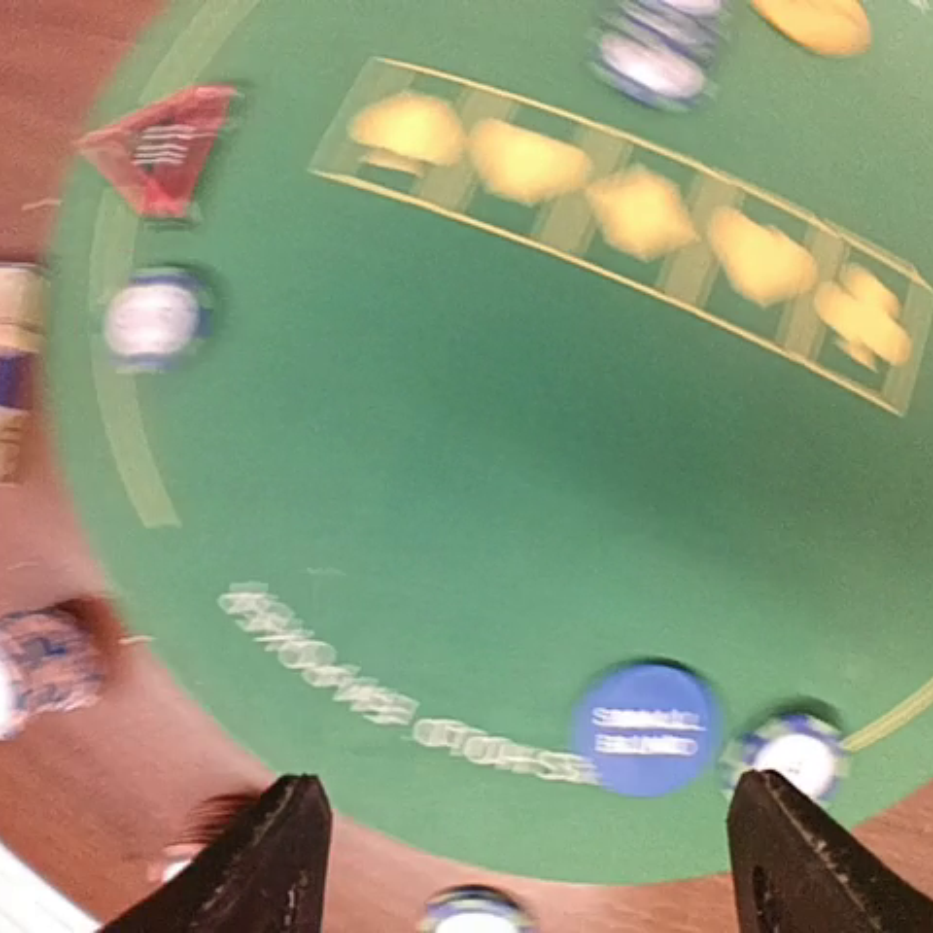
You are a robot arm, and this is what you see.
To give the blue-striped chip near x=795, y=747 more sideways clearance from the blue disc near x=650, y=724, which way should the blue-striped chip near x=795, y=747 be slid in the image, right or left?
right
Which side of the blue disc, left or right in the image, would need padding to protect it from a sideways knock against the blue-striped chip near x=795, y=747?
right
